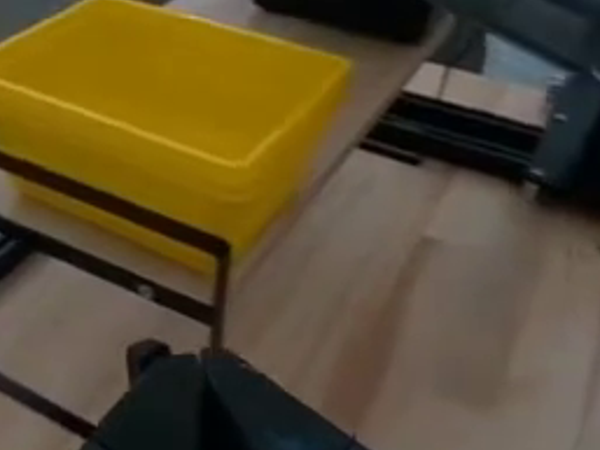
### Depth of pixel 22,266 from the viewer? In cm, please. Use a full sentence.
Along the camera's viewing axis, pixel 22,266 is 55 cm out.

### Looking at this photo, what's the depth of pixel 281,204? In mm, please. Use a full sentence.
From the lens, pixel 281,204 is about 369 mm away.

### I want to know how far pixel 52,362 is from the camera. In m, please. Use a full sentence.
The distance between the lens and pixel 52,362 is 0.48 m.

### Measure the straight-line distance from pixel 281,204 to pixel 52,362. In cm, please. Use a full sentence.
The estimated distance from pixel 52,362 to pixel 281,204 is 22 cm.

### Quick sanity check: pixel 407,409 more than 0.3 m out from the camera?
yes

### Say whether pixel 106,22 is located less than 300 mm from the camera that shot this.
no

